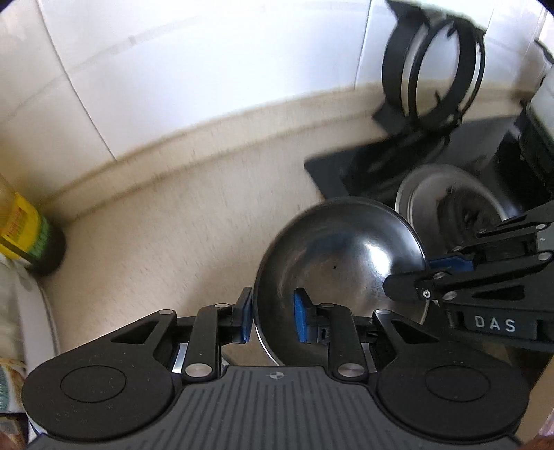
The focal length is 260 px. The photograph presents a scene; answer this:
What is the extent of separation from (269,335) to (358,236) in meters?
0.081

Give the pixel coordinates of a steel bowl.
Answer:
(341, 256)

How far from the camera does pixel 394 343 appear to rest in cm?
7.1

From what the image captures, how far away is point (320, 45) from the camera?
23.4 cm

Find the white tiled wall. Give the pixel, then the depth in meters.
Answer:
(208, 69), 0.214 meters

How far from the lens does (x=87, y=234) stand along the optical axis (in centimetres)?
25.1

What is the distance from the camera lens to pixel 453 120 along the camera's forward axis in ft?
1.034

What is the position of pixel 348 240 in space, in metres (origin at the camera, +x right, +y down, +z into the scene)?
(0.044, 0.003, 0.162)

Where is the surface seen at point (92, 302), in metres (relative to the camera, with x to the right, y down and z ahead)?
(-0.193, 0.069, 0.213)

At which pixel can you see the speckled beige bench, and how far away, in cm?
(166,222), 25.6 cm

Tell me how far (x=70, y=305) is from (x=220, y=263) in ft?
0.603

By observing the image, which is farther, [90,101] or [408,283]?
[90,101]

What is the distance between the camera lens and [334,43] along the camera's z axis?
0.775 ft

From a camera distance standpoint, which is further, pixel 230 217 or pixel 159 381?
pixel 230 217

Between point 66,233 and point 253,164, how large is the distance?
0.847ft

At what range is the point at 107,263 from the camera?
23.3 cm

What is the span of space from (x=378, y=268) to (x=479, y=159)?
0.991 ft

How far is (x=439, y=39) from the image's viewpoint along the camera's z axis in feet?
0.817

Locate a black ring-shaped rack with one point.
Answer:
[433, 69]

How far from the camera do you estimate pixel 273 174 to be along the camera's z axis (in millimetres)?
283

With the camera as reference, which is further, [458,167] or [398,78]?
[458,167]
